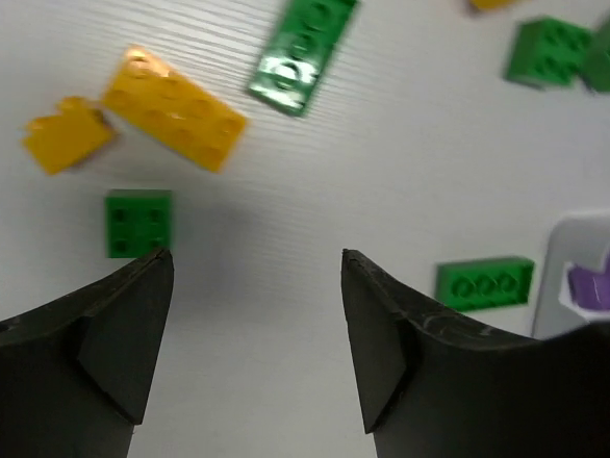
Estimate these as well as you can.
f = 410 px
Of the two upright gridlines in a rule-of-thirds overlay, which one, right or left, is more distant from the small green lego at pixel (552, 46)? left
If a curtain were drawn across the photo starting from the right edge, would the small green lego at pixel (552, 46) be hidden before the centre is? yes
